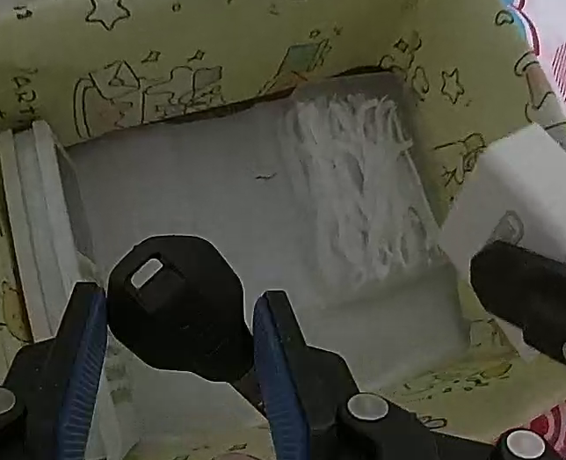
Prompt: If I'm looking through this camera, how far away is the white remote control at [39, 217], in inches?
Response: 6.6

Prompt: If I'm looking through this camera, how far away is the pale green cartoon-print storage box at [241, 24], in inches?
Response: 6.7

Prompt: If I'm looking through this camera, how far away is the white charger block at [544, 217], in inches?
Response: 4.4

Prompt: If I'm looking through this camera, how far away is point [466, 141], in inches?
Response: 7.9

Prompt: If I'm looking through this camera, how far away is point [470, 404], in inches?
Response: 5.6

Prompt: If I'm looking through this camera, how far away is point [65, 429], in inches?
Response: 3.0

